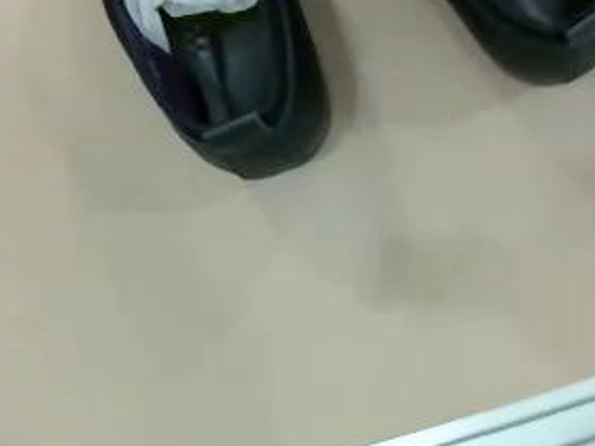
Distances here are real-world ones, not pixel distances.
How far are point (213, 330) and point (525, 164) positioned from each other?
0.19 m

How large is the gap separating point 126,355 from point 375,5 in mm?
239

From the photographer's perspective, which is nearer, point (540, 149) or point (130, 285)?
point (540, 149)

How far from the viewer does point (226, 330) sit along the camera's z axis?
1.381 ft

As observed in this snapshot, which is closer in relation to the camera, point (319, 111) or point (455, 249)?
point (319, 111)

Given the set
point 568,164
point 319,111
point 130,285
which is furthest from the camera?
point 130,285

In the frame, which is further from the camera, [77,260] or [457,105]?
[77,260]

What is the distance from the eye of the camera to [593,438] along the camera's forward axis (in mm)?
517

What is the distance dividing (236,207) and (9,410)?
0.650ft

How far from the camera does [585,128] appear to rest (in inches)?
14.83

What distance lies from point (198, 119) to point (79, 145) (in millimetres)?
114

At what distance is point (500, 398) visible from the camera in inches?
15.71

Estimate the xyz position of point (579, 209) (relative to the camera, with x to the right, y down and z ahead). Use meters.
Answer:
(0.145, -0.009, 0.382)

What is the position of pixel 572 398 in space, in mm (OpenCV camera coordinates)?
(198, 121, 517)

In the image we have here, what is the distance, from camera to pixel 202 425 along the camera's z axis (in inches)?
16.92

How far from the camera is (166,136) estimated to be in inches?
16.33

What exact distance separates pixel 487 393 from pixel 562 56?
18.7cm

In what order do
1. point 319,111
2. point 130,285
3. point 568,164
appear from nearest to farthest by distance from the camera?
point 319,111 < point 568,164 < point 130,285

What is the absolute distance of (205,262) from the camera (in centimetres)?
41.9

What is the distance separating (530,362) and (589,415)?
6.45 inches

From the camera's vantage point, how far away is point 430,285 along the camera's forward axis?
39.9 centimetres

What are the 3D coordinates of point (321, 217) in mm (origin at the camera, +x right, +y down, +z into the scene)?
(13, -3, 405)

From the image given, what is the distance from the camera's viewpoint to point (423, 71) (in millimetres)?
388
